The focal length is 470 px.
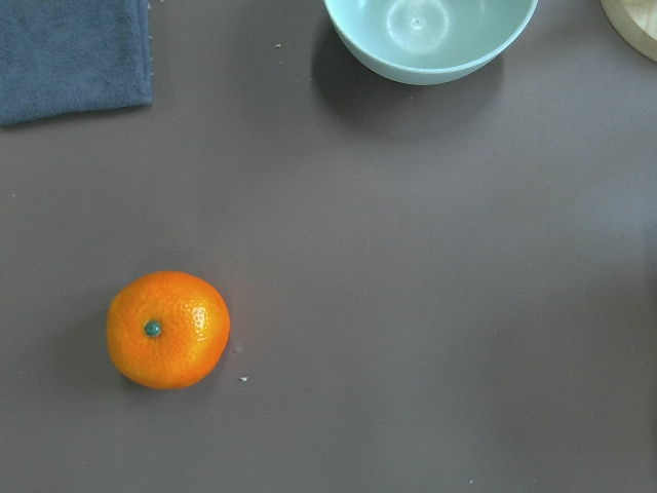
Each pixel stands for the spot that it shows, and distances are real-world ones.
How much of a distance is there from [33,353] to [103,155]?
14.6 centimetres

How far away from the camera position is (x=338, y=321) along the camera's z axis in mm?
319

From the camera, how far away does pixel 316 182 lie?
33.3 cm

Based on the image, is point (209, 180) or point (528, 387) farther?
point (209, 180)

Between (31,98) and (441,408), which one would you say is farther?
(31,98)

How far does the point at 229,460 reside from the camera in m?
0.310

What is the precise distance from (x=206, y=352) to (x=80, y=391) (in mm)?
111

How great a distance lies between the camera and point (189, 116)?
13.53 inches

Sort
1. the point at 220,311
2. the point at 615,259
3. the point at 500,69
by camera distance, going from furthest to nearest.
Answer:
the point at 500,69 > the point at 615,259 > the point at 220,311

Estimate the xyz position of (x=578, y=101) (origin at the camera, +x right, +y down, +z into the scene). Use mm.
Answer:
(173, -100, 331)

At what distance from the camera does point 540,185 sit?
1.064ft

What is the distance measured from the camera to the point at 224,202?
334mm

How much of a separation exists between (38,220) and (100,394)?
13.2 cm

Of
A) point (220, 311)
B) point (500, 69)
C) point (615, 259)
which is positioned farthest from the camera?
point (500, 69)

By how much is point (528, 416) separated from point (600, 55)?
254mm

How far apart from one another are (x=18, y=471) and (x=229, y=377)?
155mm

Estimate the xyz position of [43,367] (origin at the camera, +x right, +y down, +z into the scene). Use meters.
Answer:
(-0.196, 0.084, 0.324)

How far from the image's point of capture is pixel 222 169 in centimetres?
33.7

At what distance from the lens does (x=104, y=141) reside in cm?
34.4

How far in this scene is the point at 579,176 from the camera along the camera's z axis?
0.324 meters

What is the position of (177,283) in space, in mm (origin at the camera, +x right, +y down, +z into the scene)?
(-90, 23, 280)

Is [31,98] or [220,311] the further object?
[31,98]

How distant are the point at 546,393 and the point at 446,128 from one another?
0.189 meters
